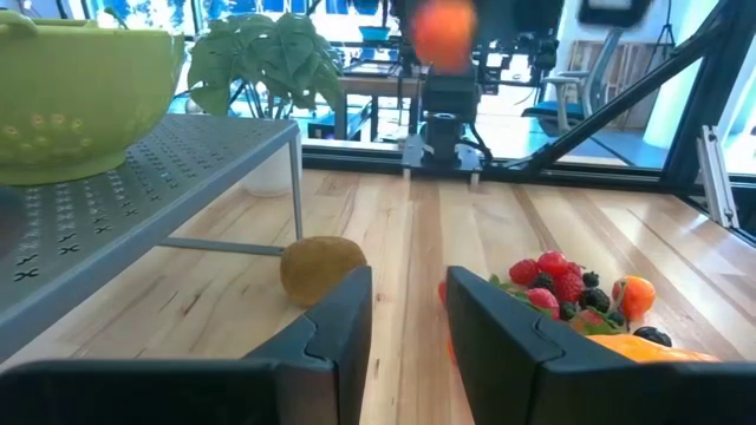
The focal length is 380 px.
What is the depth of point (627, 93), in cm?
54.1
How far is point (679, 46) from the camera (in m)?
0.513
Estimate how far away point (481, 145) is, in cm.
61.5
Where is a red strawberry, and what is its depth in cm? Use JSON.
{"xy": [523, 272], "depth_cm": 35.1}
